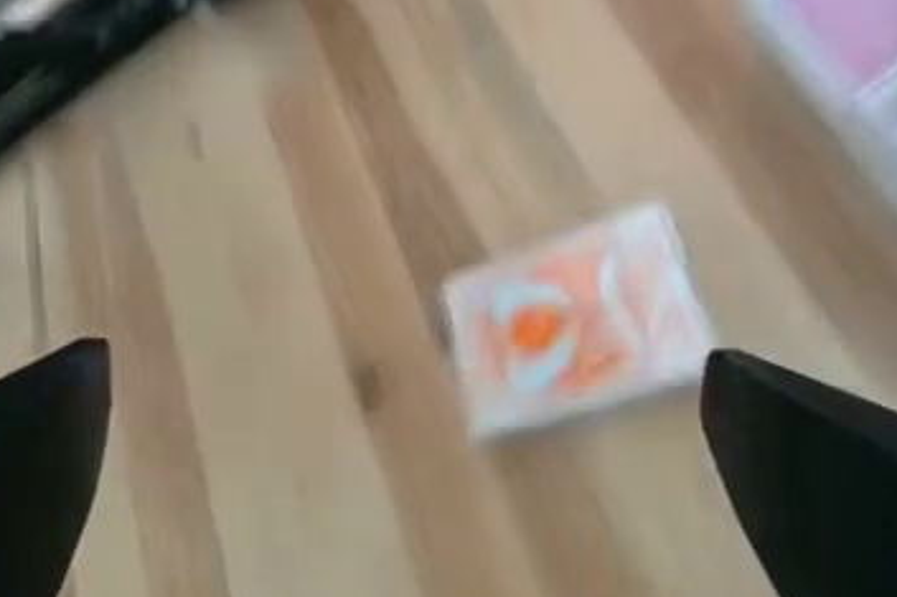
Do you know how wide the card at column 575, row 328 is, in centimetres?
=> Looks like 9.2 centimetres.
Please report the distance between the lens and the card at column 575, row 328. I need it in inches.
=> Around 12.1 inches.
